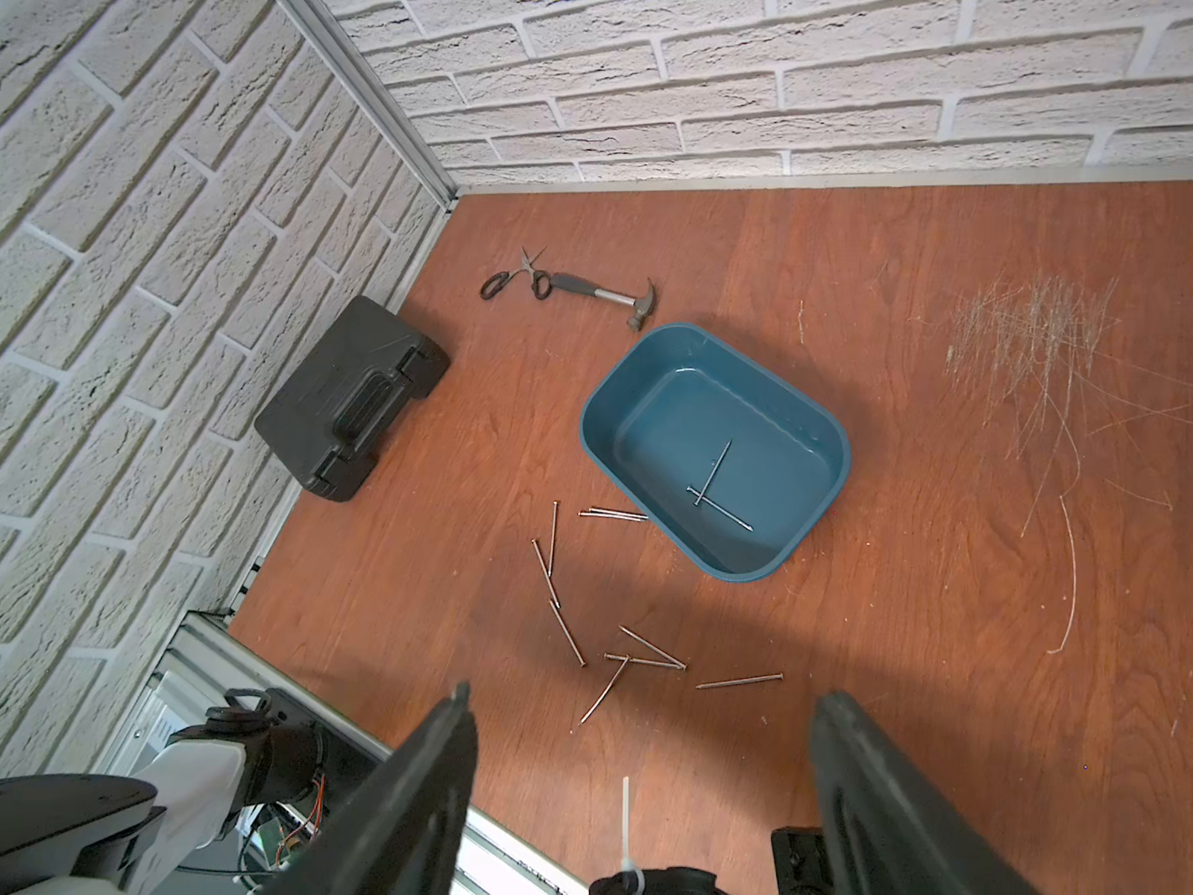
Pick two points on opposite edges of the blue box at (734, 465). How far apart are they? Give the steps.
True span ≈ 24.4 cm
Opposite edges: (614, 367), (810, 527)
Span in the image = √((810 − 614)² + (527 − 367)²) = 253 px
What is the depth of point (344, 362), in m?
0.70
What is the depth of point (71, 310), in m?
0.55
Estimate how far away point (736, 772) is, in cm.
40.3
